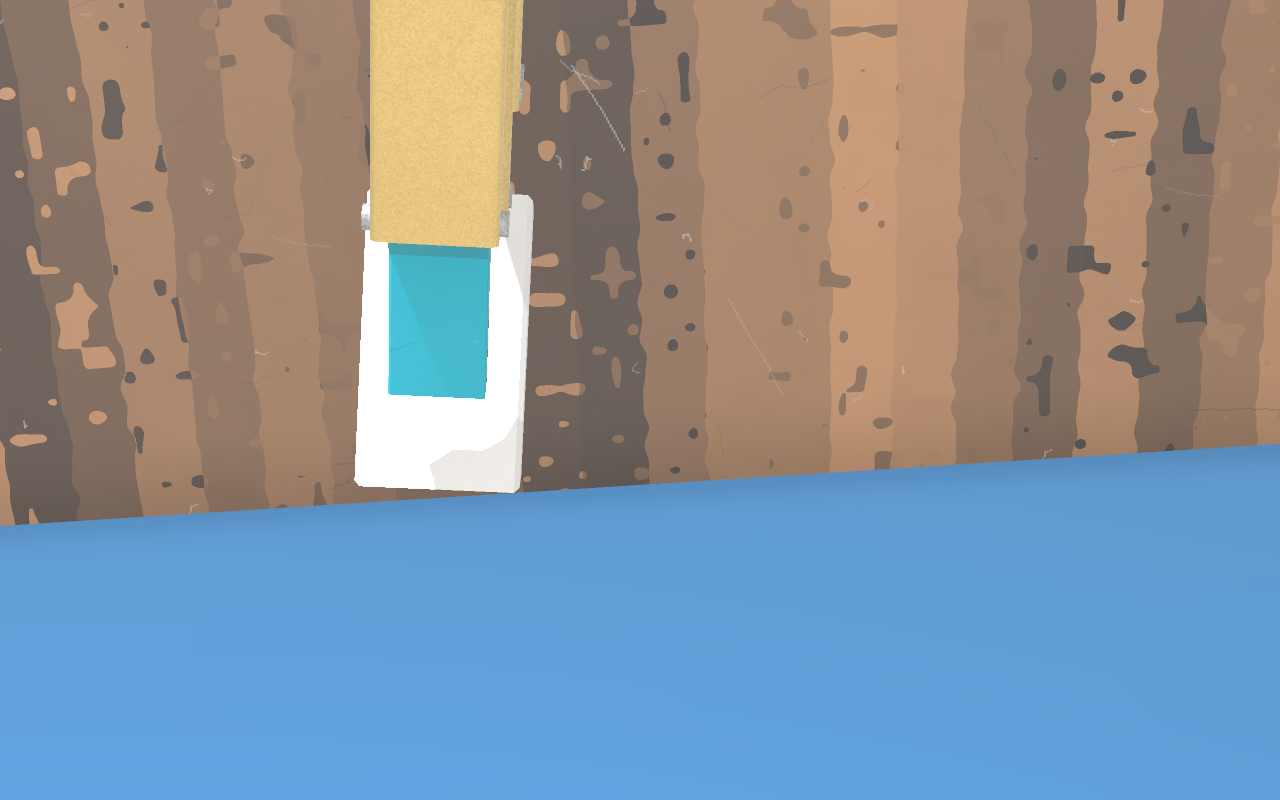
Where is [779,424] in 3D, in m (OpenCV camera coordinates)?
(0.063, 0.011, 0.883)

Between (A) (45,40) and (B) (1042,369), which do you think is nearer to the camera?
(A) (45,40)

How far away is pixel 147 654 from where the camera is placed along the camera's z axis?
0.752 m

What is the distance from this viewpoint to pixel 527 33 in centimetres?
81.2

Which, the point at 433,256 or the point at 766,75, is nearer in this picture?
the point at 433,256

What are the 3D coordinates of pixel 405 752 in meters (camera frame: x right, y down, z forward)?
(-0.081, 0.122, 0.678)

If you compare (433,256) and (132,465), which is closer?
(433,256)

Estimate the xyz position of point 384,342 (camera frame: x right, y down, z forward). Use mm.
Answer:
(-50, -11, 379)

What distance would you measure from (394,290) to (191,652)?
435mm

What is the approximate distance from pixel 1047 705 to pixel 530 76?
0.334 metres

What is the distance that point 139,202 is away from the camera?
825 mm

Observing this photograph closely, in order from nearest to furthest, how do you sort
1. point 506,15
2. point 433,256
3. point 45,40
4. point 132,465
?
point 506,15 → point 433,256 → point 45,40 → point 132,465

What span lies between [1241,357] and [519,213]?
0.591 metres

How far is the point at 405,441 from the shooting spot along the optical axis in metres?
0.380

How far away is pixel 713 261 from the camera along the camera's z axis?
0.854m

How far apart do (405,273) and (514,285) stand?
3.4 centimetres

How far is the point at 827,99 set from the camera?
32.77 inches

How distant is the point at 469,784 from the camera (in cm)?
65.7

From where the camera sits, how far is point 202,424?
2.827 ft

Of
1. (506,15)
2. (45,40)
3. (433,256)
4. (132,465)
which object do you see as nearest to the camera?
(506,15)

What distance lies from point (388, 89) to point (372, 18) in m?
0.012

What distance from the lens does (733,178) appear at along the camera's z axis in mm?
841

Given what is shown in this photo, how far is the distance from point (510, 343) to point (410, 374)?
0.087 feet
